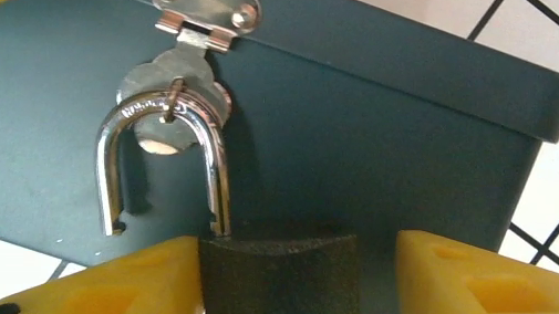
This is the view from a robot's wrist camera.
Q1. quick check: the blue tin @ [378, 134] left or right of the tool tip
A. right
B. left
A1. A. right

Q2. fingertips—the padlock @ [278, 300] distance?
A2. 0.6 in

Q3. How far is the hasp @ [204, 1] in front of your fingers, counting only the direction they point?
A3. 0.7 in

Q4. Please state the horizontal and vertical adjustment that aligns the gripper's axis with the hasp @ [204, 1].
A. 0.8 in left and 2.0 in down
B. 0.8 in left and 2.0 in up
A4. B. 0.8 in left and 2.0 in up

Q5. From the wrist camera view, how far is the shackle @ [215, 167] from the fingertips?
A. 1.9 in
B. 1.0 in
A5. B. 1.0 in

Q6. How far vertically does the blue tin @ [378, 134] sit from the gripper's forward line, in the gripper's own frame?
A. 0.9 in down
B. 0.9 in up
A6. B. 0.9 in up

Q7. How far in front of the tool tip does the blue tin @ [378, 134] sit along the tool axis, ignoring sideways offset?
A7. 0.5 in

